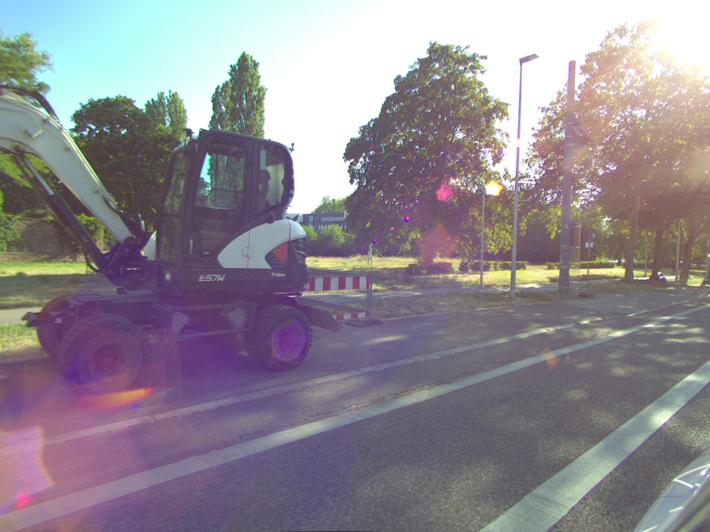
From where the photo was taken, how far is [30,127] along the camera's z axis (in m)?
4.36

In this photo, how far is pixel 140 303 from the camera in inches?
199

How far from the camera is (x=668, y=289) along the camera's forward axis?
24.4 meters

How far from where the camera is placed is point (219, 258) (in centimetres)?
509

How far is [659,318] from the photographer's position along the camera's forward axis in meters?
12.6

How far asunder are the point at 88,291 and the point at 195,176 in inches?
76.0

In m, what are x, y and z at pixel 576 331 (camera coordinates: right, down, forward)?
(4.82, 1.38, 9.89)

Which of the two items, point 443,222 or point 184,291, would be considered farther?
point 443,222

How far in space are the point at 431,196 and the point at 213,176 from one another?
83.6 feet

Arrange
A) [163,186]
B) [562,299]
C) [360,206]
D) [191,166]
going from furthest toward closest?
[360,206], [562,299], [163,186], [191,166]

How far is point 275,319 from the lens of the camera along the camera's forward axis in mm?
5444

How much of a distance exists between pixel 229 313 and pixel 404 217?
1031 inches

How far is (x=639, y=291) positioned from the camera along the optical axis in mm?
21906

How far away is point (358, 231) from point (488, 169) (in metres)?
10.0

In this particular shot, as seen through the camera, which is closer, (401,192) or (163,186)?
(163,186)

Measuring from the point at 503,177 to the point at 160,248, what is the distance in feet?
95.2

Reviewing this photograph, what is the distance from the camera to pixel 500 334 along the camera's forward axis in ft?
29.0

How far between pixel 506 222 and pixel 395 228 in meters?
7.28

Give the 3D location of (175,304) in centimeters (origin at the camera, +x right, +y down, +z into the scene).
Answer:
(-203, 42, 489)

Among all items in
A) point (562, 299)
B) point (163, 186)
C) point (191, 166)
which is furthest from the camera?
point (562, 299)

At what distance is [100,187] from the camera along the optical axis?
504cm

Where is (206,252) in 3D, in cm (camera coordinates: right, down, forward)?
(-174, -15, 505)

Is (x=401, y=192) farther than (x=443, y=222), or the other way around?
(x=401, y=192)
